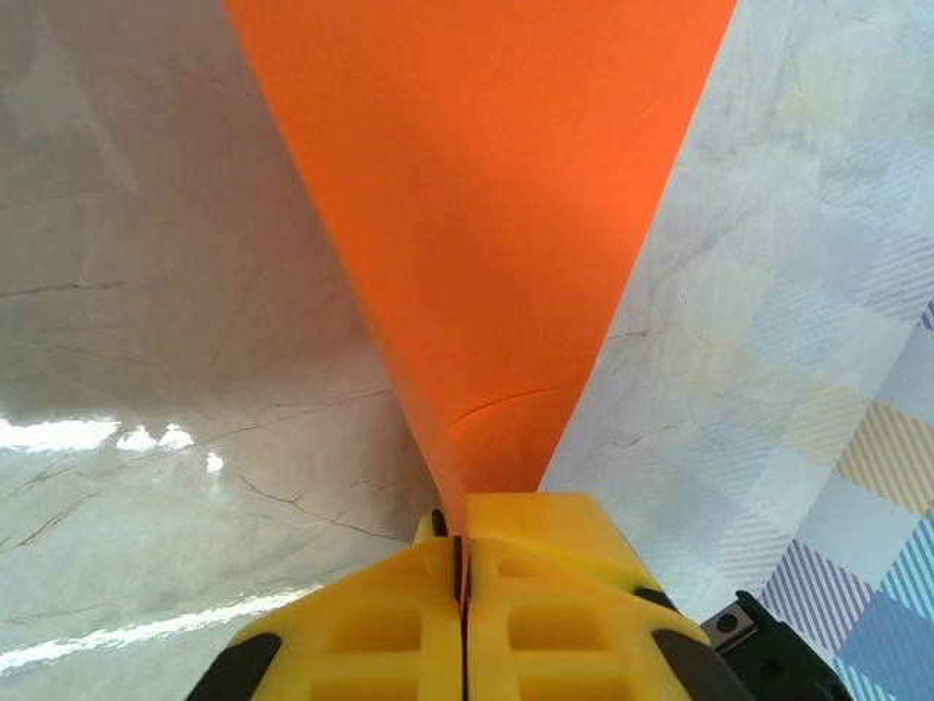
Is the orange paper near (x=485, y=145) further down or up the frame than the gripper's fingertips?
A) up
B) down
A)
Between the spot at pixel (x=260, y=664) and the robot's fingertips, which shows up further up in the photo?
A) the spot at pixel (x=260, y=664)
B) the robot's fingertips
B)
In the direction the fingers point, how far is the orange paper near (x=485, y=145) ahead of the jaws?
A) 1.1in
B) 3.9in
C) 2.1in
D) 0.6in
C)
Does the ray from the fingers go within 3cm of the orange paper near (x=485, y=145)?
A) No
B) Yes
A)
